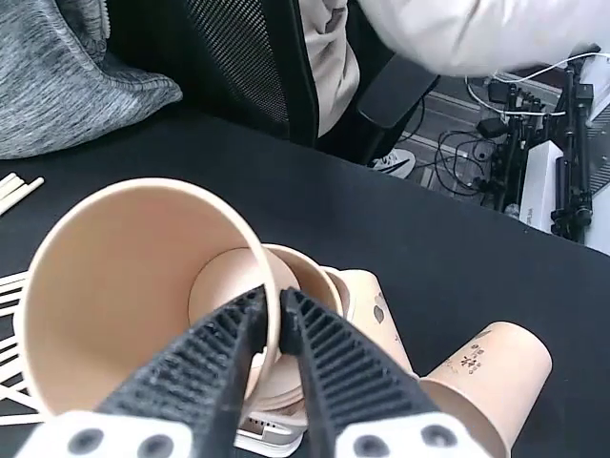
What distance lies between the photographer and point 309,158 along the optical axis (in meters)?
0.443

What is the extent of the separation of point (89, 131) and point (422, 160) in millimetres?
1129

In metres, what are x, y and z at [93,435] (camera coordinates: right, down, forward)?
(-0.039, 0.036, 0.076)

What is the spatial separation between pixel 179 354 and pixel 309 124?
0.433 m

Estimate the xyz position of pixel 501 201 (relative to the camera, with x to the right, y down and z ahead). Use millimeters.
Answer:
(515, -76, 1187)

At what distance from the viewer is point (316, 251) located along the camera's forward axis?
0.394 meters

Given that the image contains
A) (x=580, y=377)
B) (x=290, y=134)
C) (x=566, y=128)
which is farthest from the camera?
(x=566, y=128)

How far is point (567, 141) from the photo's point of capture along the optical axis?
45.83 inches

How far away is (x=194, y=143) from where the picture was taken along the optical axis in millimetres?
443

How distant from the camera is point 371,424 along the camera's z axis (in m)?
0.080

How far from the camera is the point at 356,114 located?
56.1 cm

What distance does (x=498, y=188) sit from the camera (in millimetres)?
1230

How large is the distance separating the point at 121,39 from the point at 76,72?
0.077 meters

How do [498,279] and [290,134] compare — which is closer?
[498,279]

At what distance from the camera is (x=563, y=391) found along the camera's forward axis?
0.349 m

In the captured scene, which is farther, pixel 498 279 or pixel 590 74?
pixel 590 74

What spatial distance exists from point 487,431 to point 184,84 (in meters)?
0.422

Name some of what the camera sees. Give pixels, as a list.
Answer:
- tan paper cup (133, 285)
